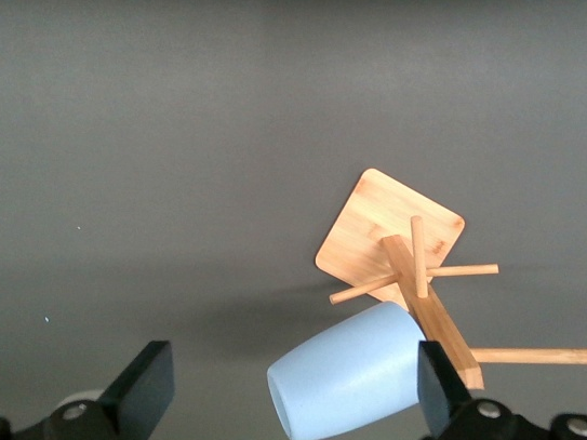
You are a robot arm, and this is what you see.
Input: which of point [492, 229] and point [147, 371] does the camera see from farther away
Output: The farther one is point [492, 229].
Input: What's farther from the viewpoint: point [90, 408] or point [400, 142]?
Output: The more distant is point [400, 142].
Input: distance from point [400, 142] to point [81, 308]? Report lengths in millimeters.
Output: About 532mm, straight-line.
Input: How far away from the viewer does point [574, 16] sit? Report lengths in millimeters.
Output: It's about 524mm away.
